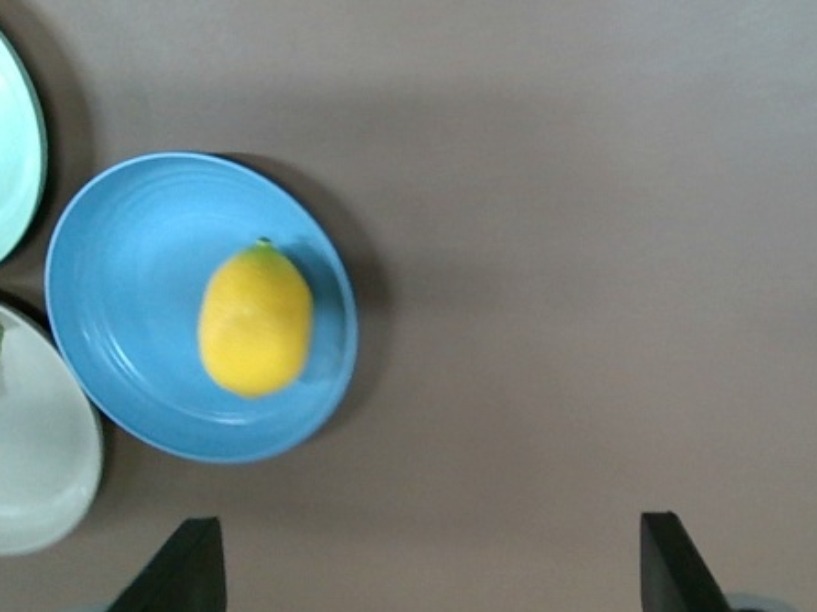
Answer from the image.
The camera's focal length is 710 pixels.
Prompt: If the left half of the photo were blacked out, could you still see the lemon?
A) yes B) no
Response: B

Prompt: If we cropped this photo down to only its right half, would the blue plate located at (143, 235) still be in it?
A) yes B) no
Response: B

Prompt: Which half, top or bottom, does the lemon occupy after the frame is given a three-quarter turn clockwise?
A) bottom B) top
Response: A

